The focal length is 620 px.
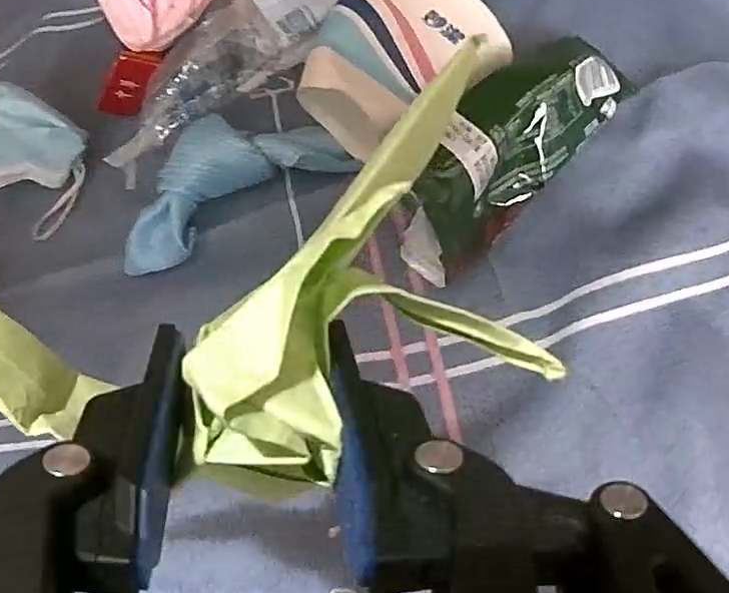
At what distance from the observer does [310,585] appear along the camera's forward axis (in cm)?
21.3

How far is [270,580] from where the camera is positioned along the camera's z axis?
0.711ft

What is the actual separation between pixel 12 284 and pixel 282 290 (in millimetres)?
259

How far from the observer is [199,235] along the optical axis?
0.29 meters

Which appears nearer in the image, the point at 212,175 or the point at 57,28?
the point at 212,175

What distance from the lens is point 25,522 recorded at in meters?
0.06

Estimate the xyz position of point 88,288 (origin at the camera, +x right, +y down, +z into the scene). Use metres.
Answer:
(-0.137, -0.001, 0.287)

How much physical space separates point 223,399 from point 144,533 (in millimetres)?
33

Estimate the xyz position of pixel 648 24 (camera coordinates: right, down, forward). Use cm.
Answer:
(15.4, -13.2, 27.5)

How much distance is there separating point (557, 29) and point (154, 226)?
227 millimetres

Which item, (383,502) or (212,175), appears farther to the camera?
(212,175)

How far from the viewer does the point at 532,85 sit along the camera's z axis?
225 millimetres

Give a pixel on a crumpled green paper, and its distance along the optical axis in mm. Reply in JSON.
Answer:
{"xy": [294, 339], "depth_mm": 110}

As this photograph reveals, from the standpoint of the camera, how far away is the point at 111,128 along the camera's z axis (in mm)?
332

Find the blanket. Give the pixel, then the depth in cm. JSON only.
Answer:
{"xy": [715, 188], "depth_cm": 23.5}

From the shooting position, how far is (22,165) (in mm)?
305

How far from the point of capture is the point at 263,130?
30.7 cm

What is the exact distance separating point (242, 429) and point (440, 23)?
0.21m

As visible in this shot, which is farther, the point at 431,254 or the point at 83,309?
the point at 83,309
